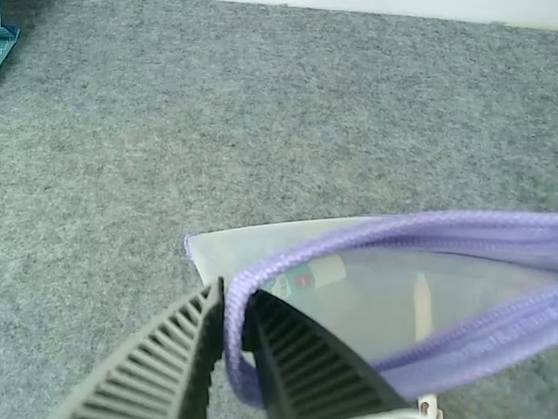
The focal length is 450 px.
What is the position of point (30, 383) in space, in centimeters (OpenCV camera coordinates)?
(-14.6, 10.2, 25.7)

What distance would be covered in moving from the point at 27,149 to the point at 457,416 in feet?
1.150

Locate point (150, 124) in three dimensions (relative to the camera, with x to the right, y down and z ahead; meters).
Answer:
(-0.104, -0.069, 0.362)

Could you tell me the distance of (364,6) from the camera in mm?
456

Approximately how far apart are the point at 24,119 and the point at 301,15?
0.884 feet

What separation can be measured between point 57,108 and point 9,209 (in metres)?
0.095

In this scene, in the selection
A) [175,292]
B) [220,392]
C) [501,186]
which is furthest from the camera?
[501,186]

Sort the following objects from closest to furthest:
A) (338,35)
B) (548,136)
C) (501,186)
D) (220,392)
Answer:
(220,392) → (501,186) → (548,136) → (338,35)

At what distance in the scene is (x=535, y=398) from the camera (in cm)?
28.5

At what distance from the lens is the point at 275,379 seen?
9.5 cm

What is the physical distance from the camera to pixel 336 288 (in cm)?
27.8

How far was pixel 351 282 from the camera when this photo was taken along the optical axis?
0.280m

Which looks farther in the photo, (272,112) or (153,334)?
(272,112)

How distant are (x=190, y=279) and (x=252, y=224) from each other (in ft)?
0.196

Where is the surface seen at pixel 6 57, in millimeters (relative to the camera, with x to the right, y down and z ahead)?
(-234, -131, 382)

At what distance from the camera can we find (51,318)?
27.7 centimetres

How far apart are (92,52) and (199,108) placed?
11.3 cm

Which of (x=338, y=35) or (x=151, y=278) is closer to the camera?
(x=151, y=278)

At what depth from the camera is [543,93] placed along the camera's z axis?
0.423 meters

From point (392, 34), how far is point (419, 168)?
0.513ft

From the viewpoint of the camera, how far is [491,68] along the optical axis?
17.05 inches

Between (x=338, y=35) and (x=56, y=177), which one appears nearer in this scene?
(x=56, y=177)

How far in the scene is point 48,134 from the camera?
0.347m
